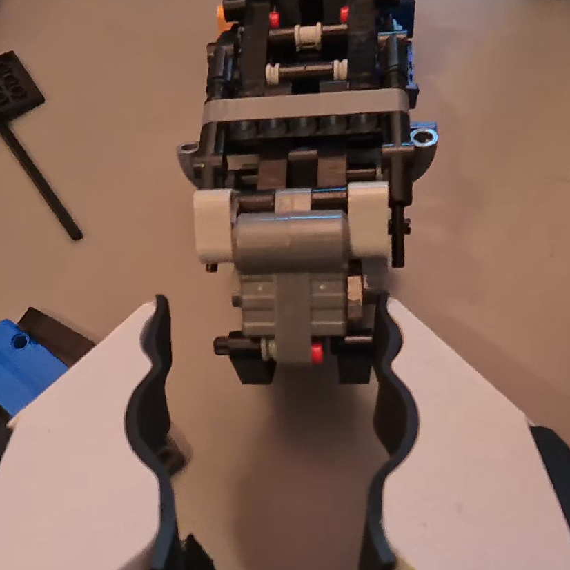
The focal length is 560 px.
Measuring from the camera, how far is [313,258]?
131 millimetres

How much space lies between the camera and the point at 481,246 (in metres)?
0.199

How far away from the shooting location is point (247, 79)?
17.4 centimetres

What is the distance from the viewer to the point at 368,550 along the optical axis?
0.230 ft

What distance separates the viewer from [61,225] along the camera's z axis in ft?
0.723

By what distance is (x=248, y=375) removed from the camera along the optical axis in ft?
0.505
